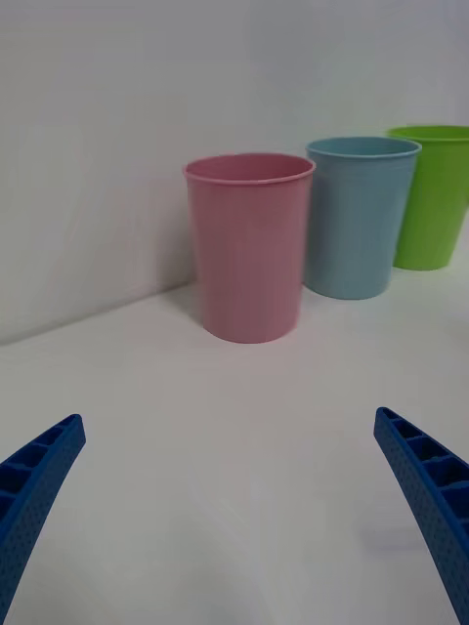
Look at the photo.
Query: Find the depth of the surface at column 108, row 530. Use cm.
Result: Roughly 32.1 centimetres.
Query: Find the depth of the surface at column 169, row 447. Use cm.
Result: Roughly 39.5 centimetres.
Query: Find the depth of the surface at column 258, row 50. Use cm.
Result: Roughly 56.0 centimetres.
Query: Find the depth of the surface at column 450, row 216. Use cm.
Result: Roughly 64.6 centimetres.
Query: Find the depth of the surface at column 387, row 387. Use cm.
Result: Roughly 45.3 centimetres.
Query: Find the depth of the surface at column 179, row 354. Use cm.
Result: Roughly 52.8 centimetres.
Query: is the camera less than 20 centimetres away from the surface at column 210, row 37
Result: no
